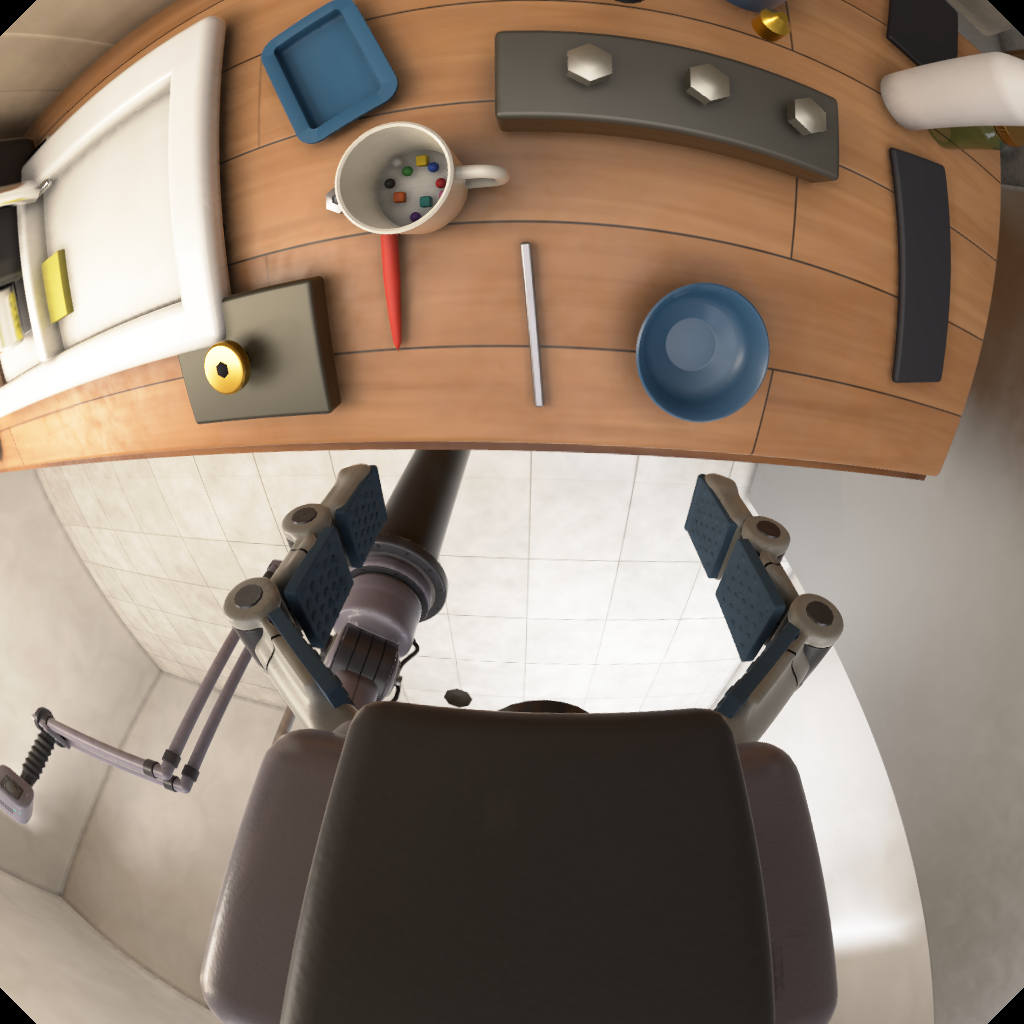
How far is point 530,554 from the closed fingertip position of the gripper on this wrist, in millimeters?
1589

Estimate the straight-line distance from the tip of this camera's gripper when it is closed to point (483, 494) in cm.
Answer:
142.7

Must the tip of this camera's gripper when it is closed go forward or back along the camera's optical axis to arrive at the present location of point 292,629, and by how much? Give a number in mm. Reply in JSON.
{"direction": "back", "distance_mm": 61}

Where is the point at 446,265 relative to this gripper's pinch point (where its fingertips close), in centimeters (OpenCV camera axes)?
(-6.7, -21.6, 19.2)

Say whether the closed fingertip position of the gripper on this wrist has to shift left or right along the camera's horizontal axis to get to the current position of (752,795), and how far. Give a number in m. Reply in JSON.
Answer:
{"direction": "right", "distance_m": 0.021}

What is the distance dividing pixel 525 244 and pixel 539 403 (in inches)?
6.00

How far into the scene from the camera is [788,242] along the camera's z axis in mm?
283

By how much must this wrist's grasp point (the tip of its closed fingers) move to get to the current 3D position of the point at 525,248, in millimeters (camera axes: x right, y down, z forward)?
(3, -221, 174)

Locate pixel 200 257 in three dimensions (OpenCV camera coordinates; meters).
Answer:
(-0.305, -0.249, 0.279)

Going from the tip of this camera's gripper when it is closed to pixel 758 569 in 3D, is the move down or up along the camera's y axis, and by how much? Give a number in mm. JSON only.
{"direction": "down", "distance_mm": 20}

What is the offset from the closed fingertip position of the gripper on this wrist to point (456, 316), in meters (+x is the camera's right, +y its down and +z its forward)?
(-0.060, -0.175, 0.220)

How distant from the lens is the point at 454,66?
215 millimetres

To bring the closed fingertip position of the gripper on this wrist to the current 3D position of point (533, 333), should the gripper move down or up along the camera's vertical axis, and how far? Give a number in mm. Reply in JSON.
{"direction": "up", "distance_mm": 156}

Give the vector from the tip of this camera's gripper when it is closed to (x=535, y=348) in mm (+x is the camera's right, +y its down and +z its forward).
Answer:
(13, -144, 227)

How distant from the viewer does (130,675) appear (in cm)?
252.3

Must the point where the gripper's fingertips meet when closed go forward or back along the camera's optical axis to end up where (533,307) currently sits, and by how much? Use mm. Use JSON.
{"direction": "forward", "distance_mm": 205}

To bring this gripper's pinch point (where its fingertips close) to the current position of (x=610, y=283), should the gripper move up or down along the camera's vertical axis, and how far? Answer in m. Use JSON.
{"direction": "up", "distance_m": 0.199}

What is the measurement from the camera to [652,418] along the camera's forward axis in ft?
1.33
